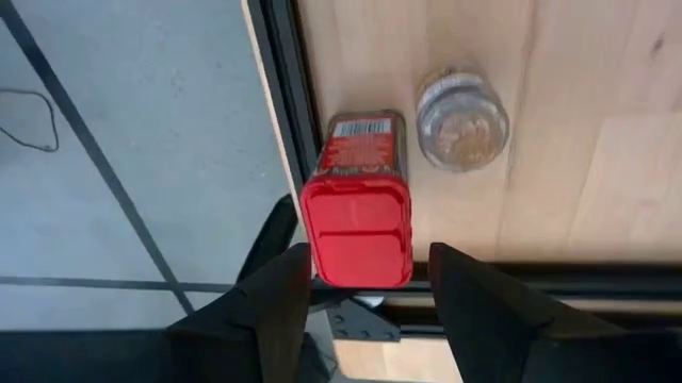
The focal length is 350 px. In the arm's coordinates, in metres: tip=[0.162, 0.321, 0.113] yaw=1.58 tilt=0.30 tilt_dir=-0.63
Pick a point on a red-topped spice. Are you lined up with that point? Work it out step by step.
Red-topped spice: at (357, 203)
Where the gripper would land: (385, 195)
Gap right in the image: about -0.011 m
Gap up in the image: about -0.004 m
Image right, in the arm's axes = (cos(yaw), sin(yaw)) = (cos(1.58), sin(1.58)) = (-0.009, 1.000)
Image up, in the arm's axes = (-sin(yaw), cos(yaw)) = (-1.000, -0.009)
Move = gap right * image right + gap up * image up = -0.011 * (-0.009, 1.000) + (-0.004) * (-1.000, -0.009) = (0.004, -0.011) m
New position = tip + move = (0.162, 0.321) + (0.004, -0.011) = (0.166, 0.310) m
Distance to move = sqrt(0.004^2 + (-0.011)^2) = 0.012 m
Lined up (within 0.02 m)? 0.012 < 0.02, so yes
